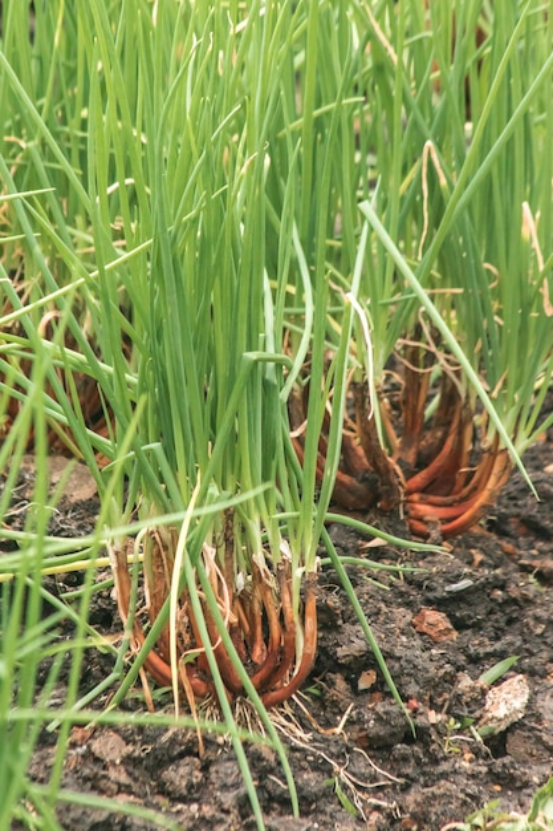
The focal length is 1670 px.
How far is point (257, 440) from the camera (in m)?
0.753
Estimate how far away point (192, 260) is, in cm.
73.9
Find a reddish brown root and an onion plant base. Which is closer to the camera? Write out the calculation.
Reddish brown root: at (305, 651), depth: about 78.0 cm
Onion plant base: at (414, 455), depth: about 98.9 cm
Comparison: 78.0 < 98.9
Answer: reddish brown root
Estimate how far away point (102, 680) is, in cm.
78.9
